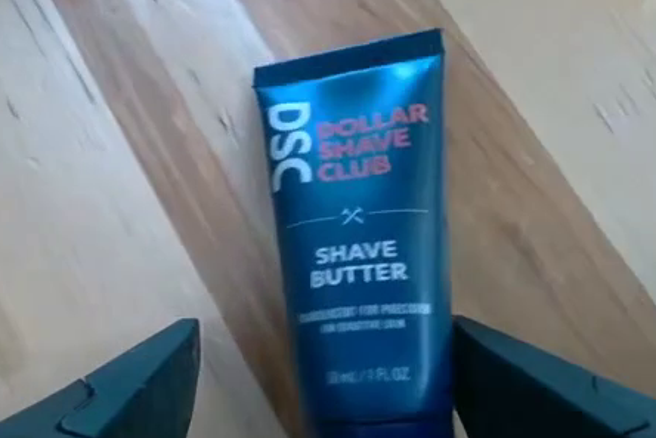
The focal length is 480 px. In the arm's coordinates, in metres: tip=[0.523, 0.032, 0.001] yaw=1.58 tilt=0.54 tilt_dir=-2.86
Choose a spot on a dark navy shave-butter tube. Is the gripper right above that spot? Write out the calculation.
Dark navy shave-butter tube: pixel (352, 98)
Spot straight below the gripper: (330, 331)
Gap right in the image ≈ 0.006 m
Gap up in the image ≈ 0.045 m
Image right, in the arm's axes = (cos(yaw), sin(yaw)) = (cos(1.58), sin(1.58)) = (-0.009, 1.000)
Image up, in the arm's axes = (-sin(yaw), cos(yaw)) = (-1.000, -0.009)
Move = gap right * image right + gap up * image up = 0.006 * (-0.009, 1.000) + 0.045 * (-1.000, -0.009) = (-0.045, 0.006) m
Goal = tip + move = (0.523, 0.032) + (-0.045, 0.006) = (0.478, 0.038) m
Length of the move = sqrt((-0.045)^2 + 0.006^2) = 0.045 m
Lined up (within 0.02 m)? 0.045 >= 0.02, so no
